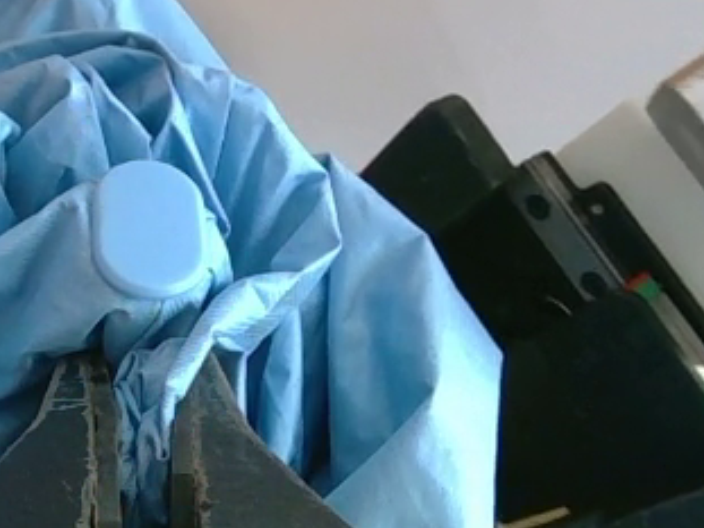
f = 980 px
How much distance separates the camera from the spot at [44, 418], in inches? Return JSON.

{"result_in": 3.9}

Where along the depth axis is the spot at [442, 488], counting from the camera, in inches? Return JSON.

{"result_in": 5.6}

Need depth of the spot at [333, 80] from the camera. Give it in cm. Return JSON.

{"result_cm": 83.7}

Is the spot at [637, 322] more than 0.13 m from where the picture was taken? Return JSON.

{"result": true}

